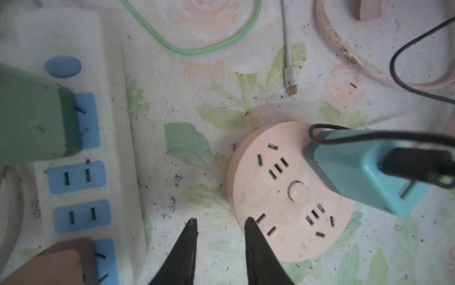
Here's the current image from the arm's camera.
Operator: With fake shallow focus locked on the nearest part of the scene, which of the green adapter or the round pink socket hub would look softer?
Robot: The round pink socket hub
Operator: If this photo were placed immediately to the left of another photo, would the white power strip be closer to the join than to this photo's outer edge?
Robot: No
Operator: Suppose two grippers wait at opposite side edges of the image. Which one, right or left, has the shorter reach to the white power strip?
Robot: Left
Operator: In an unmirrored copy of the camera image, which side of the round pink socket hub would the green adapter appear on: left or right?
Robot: Left
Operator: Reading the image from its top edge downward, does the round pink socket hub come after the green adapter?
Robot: Yes
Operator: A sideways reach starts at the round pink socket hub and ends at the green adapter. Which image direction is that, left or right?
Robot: Left
